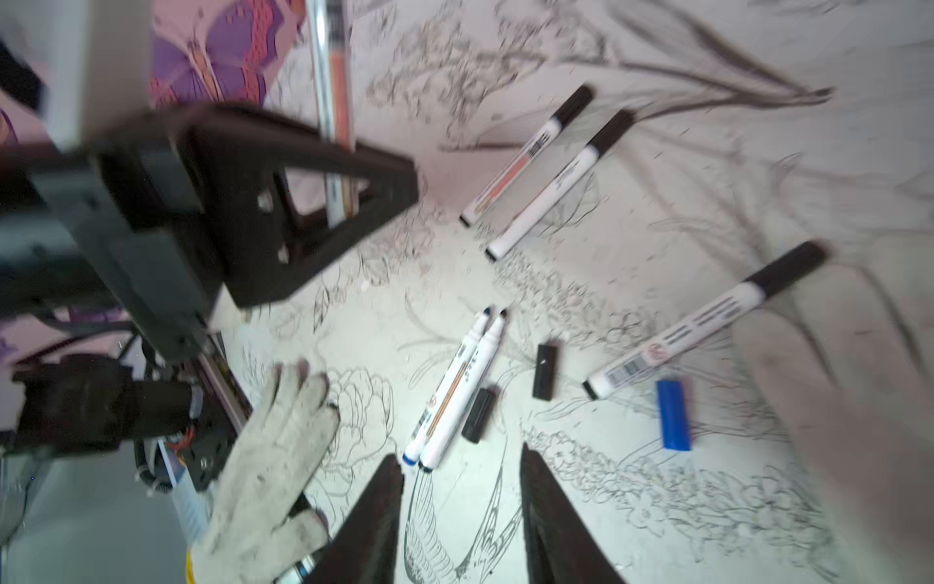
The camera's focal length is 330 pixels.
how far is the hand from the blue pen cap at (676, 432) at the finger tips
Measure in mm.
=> Roughly 145 millimeters
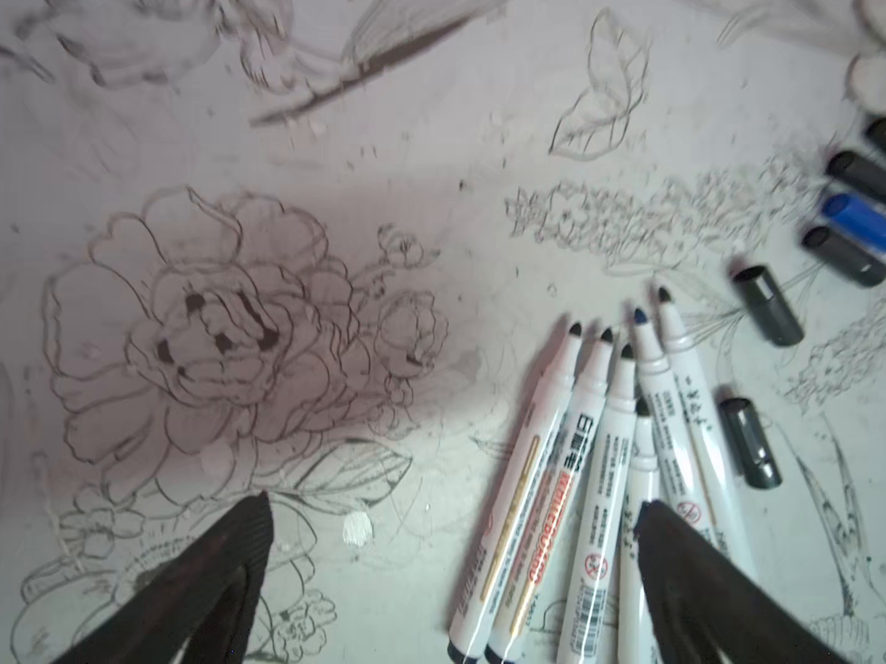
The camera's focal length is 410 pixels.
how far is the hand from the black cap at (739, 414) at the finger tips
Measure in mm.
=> Roughly 151 millimeters
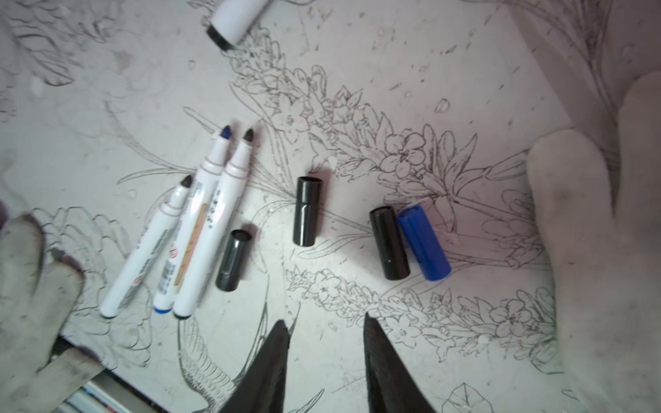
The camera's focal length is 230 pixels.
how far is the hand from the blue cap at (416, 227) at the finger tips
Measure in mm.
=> Roughly 61 millimeters
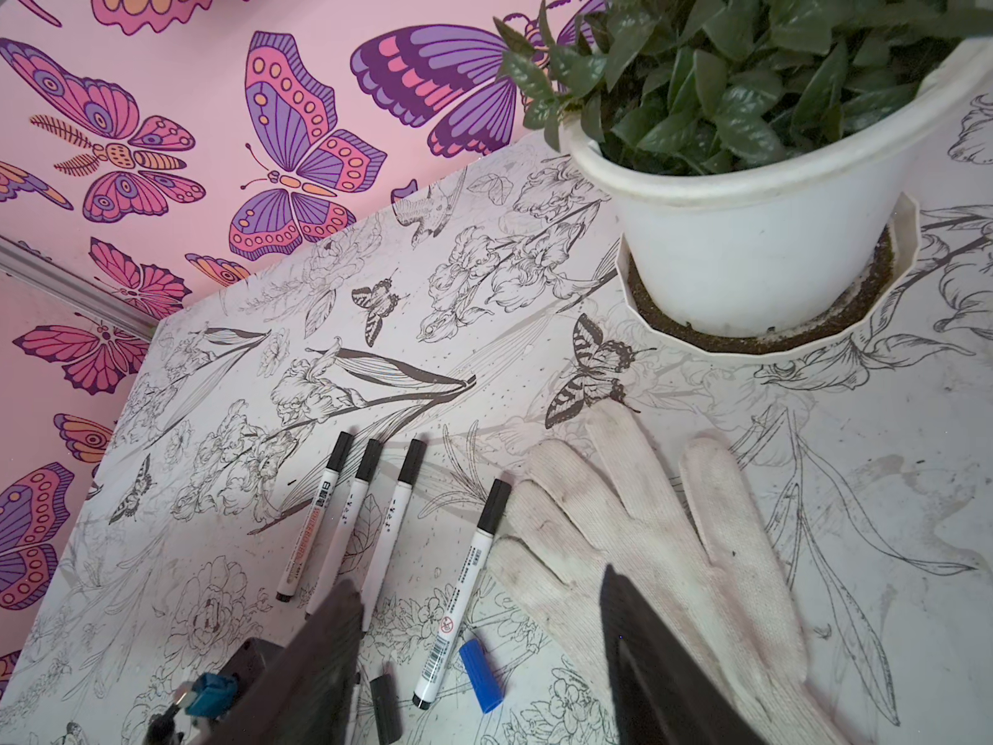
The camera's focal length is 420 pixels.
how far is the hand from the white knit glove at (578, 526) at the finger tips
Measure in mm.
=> Roughly 184 millimeters
